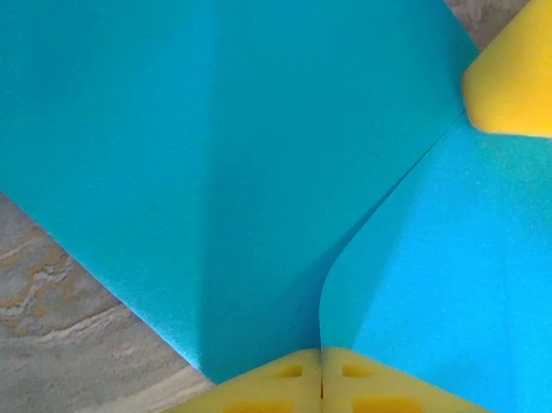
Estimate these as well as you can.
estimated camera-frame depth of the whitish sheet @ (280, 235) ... not in view
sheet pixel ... (225, 124)
